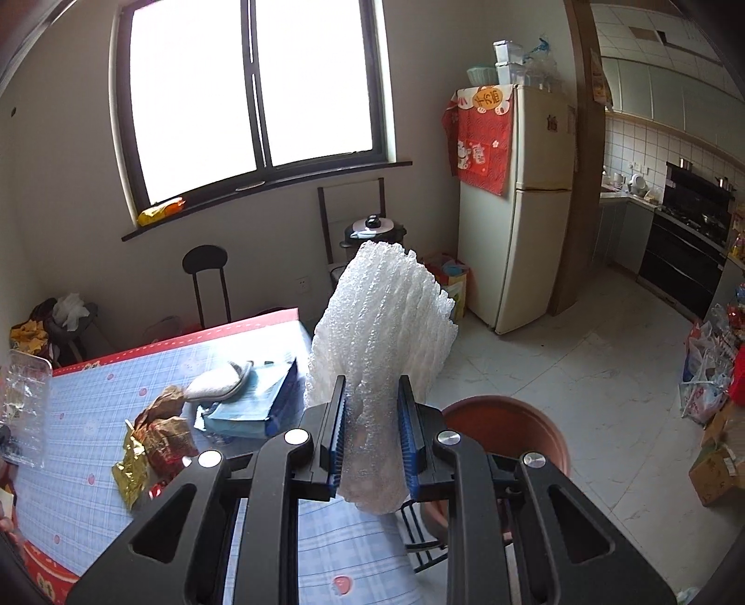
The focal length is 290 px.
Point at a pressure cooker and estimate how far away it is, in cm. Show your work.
Position in the image: (376, 227)
Endpoints: (340, 244), (402, 224)
Apparent span = √((402 - 340)² + (244 - 224)²) = 65 px
Physical span ≈ 29.7 cm
Distance = focal length × physical span / apparent span = 290 × 29.7 / 65 = 132.5 cm
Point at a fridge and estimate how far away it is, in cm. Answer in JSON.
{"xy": [511, 236], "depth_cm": 125.5}
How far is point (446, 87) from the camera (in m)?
1.25
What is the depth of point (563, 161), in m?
1.07
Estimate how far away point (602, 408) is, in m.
1.05
